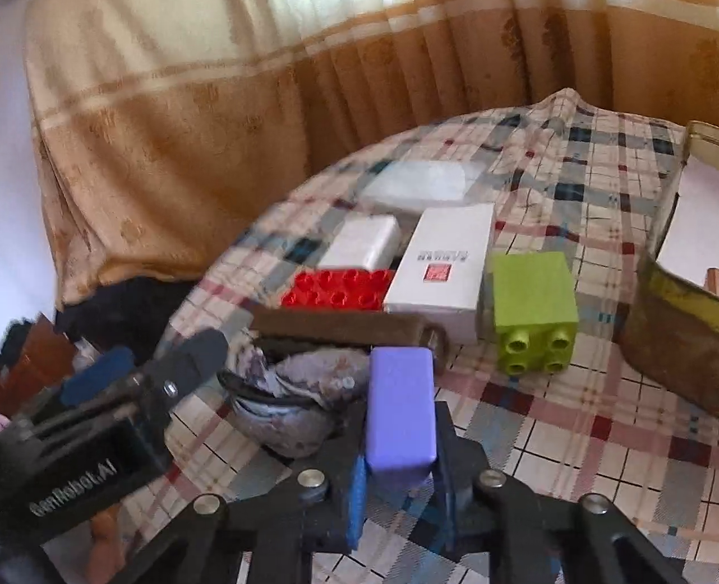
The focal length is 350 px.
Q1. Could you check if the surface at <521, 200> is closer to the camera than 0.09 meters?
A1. Nope

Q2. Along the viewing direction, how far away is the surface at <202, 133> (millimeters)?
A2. 853 millimeters

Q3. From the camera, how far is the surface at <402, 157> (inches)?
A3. 11.4 inches

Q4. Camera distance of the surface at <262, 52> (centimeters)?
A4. 89.3 centimeters

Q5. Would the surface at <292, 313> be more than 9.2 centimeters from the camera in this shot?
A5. Yep

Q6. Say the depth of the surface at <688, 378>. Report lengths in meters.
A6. 0.082 meters

